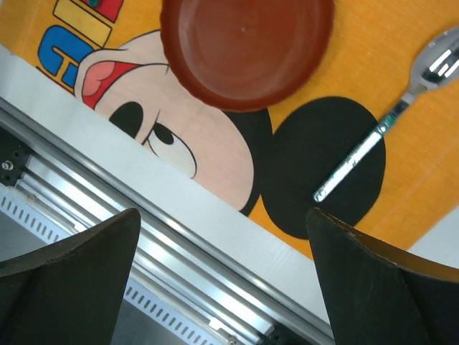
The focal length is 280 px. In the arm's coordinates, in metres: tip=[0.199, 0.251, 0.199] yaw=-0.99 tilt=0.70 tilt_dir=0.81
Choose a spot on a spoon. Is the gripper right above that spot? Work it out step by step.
Spoon: pixel (435, 66)
Where the gripper would land: (254, 162)
Gap right in the image ≈ 0.168 m
Gap up in the image ≈ 0.100 m
Image right, in the arm's axes = (cos(yaw), sin(yaw)) = (cos(-0.99), sin(-0.99)) = (0.549, -0.836)
Image up, in the arm's axes = (-sin(yaw), cos(yaw)) = (0.836, 0.549)
Move = gap right × image right + gap up × image up = 0.168 × (0.549, -0.836) + 0.100 × (0.836, 0.549) = (0.176, -0.086) m
New position = tip + move = (0.199, 0.251) + (0.176, -0.086) = (0.375, 0.165) m
Distance to move = √(0.176² + (-0.086)²) = 0.196 m
Lined up (within 0.02 m)? 0.196 ≥ 0.02, so no
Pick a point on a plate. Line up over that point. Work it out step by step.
Plate: pixel (241, 54)
Where the gripper would land: (254, 162)
Gap right in the image ≈ -0.016 m
Gap up in the image ≈ 0.118 m
Image right, in the arm's axes = (cos(yaw), sin(yaw)) = (cos(-0.99), sin(-0.99)) = (0.549, -0.836)
Image up, in the arm's axes = (-sin(yaw), cos(yaw)) = (0.836, 0.549)
Move = gap right × image right + gap up × image up = -0.016 × (0.549, -0.836) + 0.118 × (0.836, 0.549) = (0.090, 0.078) m
New position = tip + move = (0.199, 0.251) + (0.090, 0.078) = (0.289, 0.329) m
Distance to move = √(0.090² + 0.078²) = 0.119 m
Already lined up (within 0.02 m)? 0.119 ≥ 0.02, so no
